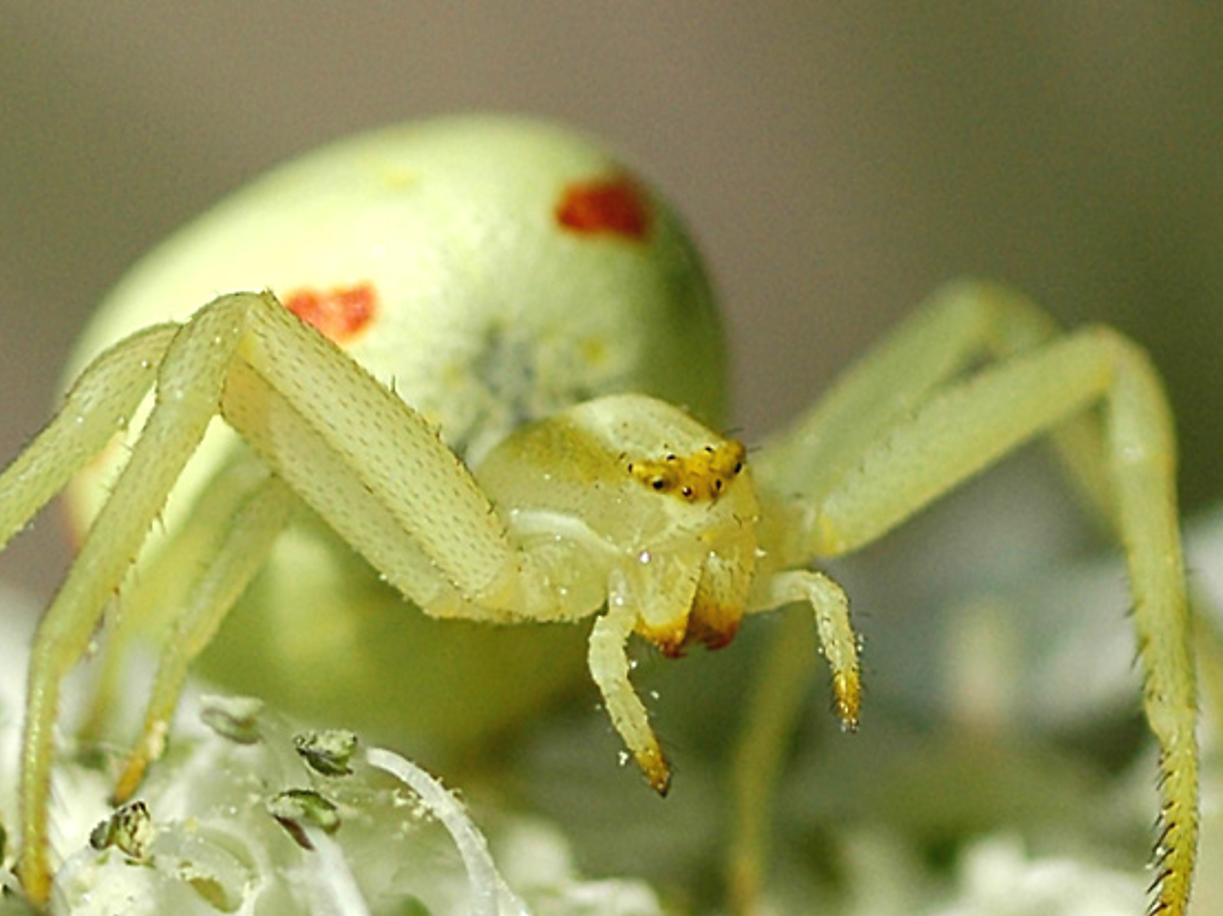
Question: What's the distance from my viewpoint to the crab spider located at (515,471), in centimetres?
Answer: about 4.6 centimeters

